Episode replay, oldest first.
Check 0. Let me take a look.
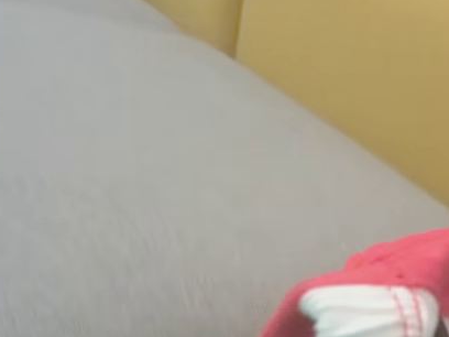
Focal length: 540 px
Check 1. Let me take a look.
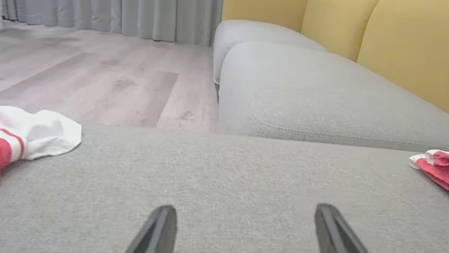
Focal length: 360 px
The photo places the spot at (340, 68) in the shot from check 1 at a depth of 118.5 centimeters.
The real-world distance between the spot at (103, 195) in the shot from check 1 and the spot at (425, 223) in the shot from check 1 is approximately 28.1 centimeters.
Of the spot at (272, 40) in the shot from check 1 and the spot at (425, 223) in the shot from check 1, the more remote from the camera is the spot at (272, 40) in the shot from check 1.
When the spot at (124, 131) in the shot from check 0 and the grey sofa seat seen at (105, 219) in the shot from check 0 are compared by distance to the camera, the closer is the grey sofa seat seen at (105, 219) in the shot from check 0.
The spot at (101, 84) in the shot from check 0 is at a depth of 81.3 centimeters.
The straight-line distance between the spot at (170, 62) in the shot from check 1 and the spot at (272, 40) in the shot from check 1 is 119.0 centimeters.
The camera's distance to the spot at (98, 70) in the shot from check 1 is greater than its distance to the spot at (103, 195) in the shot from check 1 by 198.7 centimeters.
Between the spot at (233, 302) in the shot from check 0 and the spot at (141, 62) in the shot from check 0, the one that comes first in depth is the spot at (233, 302) in the shot from check 0.
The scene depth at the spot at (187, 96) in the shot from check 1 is 198.6 centimeters.
